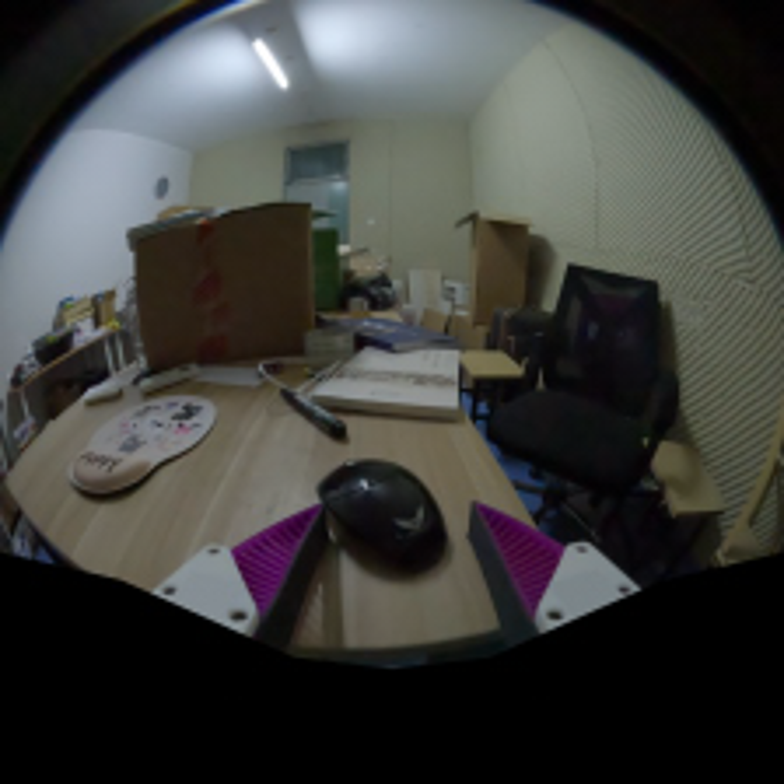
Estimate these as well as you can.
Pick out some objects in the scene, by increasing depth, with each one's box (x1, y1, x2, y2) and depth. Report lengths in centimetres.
- black computer mouse: [318, 458, 448, 570], 17.8 cm
- white book: [312, 346, 462, 420], 41.0 cm
- brown cardboard box: [136, 203, 315, 371], 52.8 cm
- green box: [312, 228, 340, 312], 97.7 cm
- black office chair: [486, 266, 679, 542], 100.3 cm
- wooden stool: [462, 350, 522, 420], 141.6 cm
- brown cardboard box: [455, 210, 528, 326], 195.6 cm
- brown cardboard box: [448, 312, 486, 350], 235.5 cm

